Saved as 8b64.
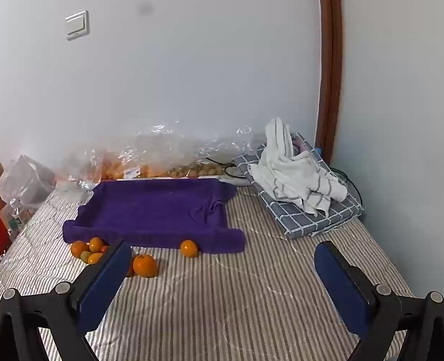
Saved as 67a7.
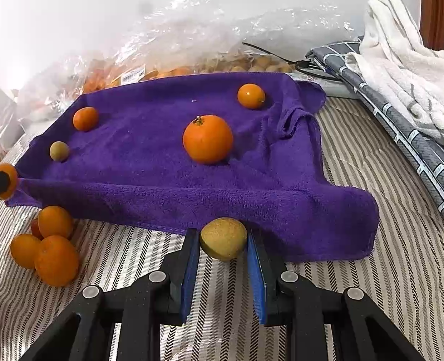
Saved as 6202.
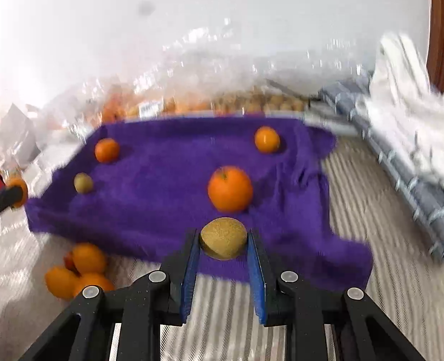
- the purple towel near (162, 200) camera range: 23.8 centimeters
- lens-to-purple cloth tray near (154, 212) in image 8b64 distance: 49.9 centimeters
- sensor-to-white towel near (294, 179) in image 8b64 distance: 47.0 centimeters
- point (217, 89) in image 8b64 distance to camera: 62.5 centimeters
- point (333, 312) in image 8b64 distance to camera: 26.6 centimeters
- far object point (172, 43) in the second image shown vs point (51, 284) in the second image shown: point (172, 43) in the second image shown
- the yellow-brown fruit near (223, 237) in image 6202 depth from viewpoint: 10.4 centimeters
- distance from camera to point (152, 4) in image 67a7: 31.3 centimeters
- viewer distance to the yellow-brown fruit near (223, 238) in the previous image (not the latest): 10.6 centimeters
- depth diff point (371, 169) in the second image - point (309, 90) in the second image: -7.1 centimeters
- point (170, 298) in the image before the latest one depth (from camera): 7.1 centimeters
